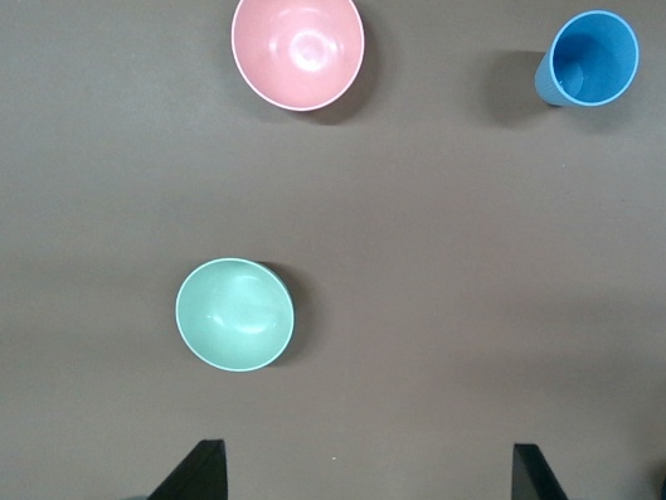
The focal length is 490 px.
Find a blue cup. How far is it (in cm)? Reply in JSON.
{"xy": [588, 67], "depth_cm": 53.0}
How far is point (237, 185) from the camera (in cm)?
57.5
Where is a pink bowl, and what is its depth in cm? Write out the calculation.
Position in the image: (297, 29)
Edges: (232, 41), (364, 41)
Apparent size = 364 − 232 = 132 px
Physical size ≈ 13.6 cm
Distance from the camera = focal length × physical size / apparent size = 490 × 13.6 / 132 = 50.5 cm
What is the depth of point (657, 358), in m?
0.621
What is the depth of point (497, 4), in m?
0.534
